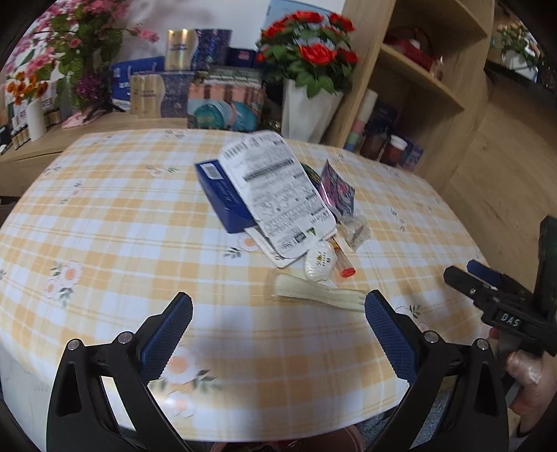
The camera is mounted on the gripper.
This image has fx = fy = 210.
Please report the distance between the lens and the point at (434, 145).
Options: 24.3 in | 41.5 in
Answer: 24.3 in
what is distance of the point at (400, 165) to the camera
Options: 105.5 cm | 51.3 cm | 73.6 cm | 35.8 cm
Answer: 73.6 cm
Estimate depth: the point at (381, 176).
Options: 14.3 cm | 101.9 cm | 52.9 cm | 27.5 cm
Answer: 52.9 cm
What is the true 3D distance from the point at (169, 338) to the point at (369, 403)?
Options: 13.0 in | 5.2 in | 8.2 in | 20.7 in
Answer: 8.2 in
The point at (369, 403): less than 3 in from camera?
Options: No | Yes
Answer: No
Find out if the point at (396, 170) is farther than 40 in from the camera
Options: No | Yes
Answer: No
